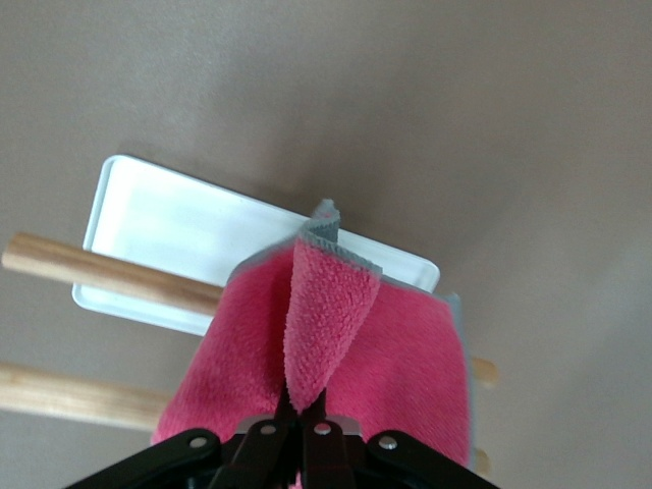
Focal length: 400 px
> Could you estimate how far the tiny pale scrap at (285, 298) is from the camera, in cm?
not in view
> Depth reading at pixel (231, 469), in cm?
9.2
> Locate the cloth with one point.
(336, 347)
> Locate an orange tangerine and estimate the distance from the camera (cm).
not in this picture
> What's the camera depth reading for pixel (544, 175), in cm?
30.3
